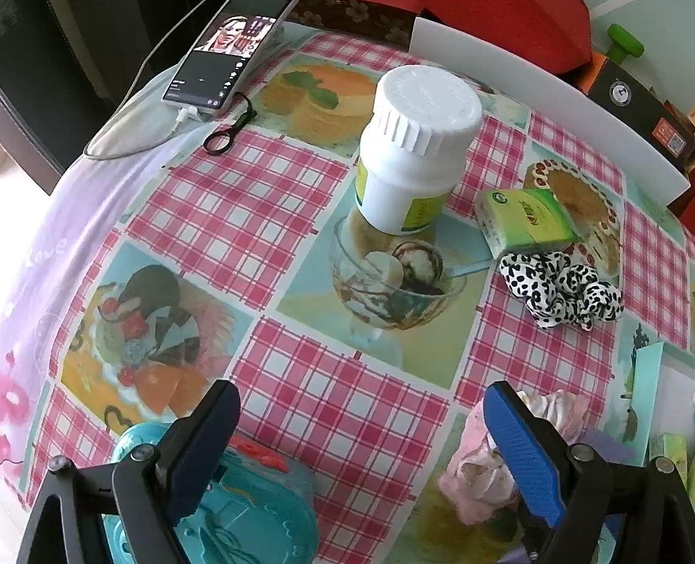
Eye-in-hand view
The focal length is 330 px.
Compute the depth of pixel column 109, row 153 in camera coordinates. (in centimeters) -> Depth: 23.4 cm.
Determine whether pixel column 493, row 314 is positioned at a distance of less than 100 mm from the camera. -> Nope.
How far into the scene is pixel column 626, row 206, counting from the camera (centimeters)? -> It's about 24.4 cm away.
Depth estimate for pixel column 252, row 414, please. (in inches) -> 6.9 in or so.
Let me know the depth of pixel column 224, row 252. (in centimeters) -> Looks like 20.8 cm.
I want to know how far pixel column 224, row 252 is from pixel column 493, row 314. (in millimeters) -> ~183 mm
